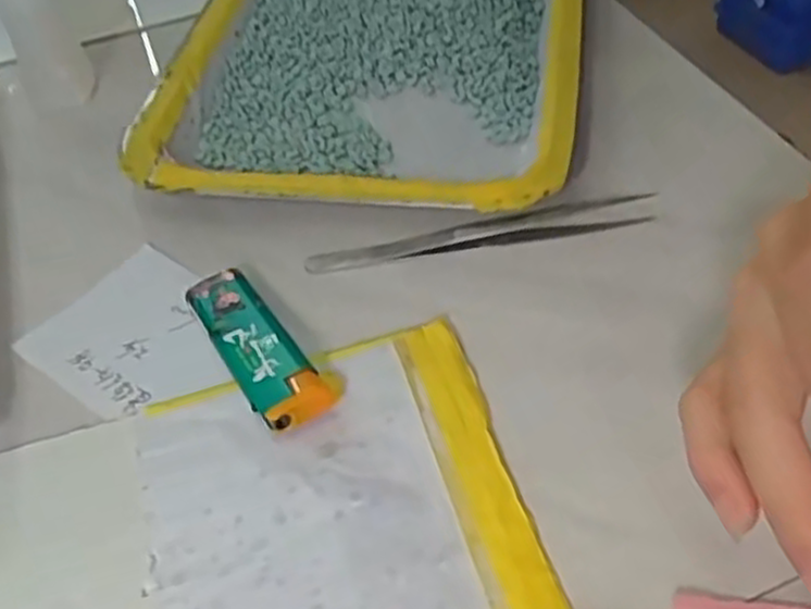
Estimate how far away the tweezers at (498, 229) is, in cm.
33.3
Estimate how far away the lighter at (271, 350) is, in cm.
29.1
